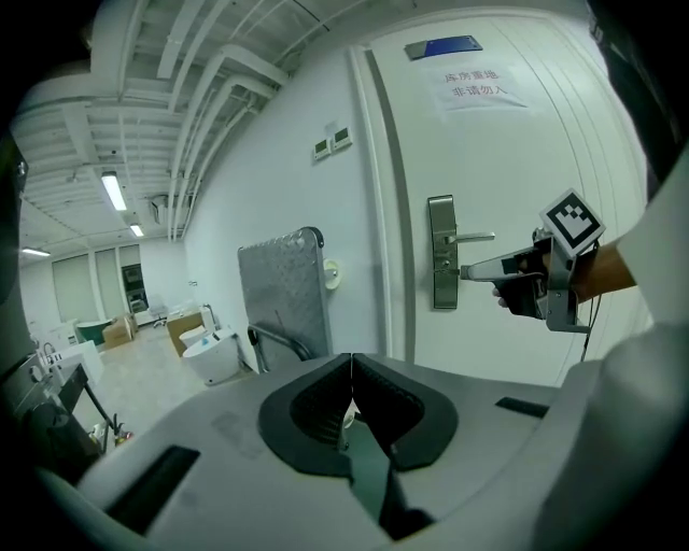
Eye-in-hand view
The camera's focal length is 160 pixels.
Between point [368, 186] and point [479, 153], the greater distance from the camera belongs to point [368, 186].
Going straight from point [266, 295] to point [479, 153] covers 92.6 centimetres.
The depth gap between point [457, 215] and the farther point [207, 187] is 122.2 centimetres.
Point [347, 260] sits 64.2 centimetres from the camera.
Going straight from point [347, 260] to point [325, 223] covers 19.0 centimetres.
